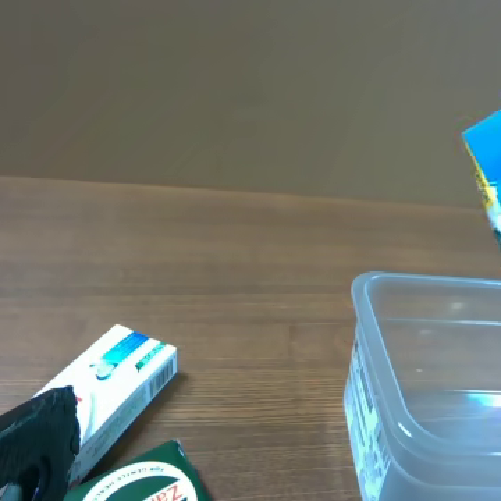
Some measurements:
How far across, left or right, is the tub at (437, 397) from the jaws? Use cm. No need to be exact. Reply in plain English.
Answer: With respect to the gripper tips, the lateral displacement of the tub at (437, 397) is 10cm to the right.
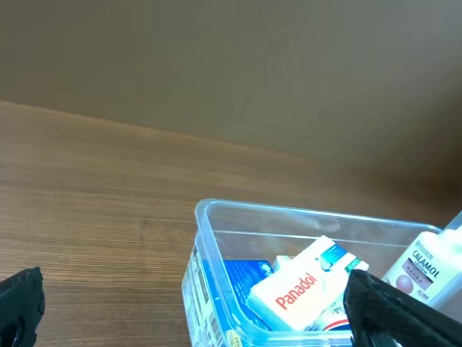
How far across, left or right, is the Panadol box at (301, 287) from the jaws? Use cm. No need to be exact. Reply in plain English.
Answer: With respect to the gripper tips, the lateral displacement of the Panadol box at (301, 287) is 9cm to the right.
